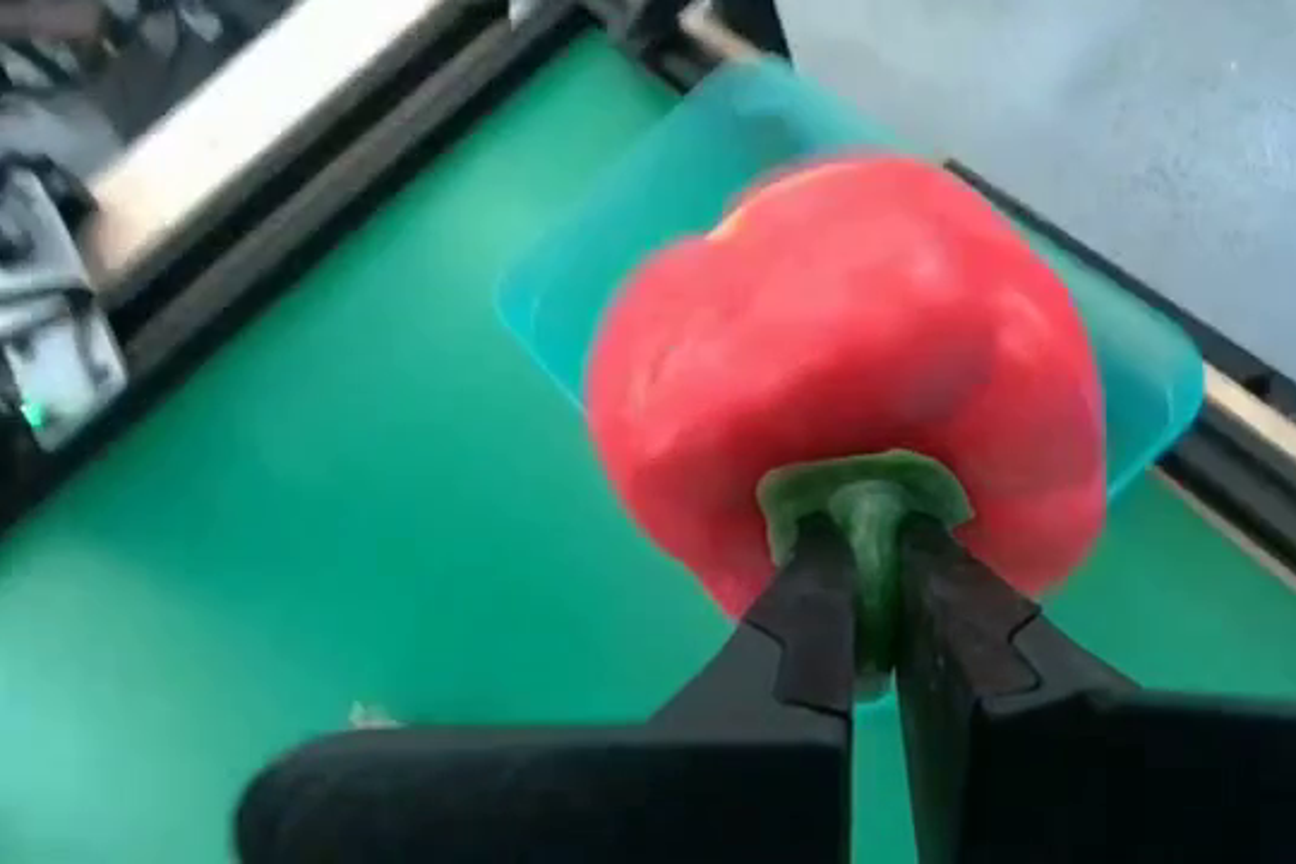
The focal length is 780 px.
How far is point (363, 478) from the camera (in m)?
0.34
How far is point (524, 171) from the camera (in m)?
0.38
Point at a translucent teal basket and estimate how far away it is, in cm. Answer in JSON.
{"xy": [757, 121], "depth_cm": 26.8}
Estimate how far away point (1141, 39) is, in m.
1.20
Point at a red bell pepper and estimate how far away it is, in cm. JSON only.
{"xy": [853, 327], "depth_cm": 10.4}
